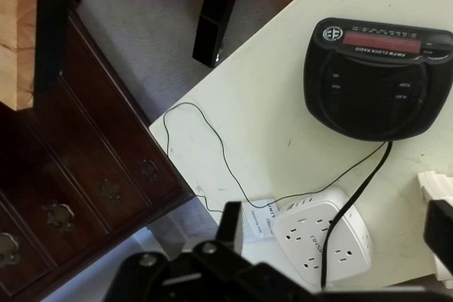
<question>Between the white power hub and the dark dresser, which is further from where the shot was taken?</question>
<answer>the dark dresser</answer>
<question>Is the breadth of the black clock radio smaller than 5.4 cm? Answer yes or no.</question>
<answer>no</answer>
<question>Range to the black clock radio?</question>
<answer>31.2 cm</answer>
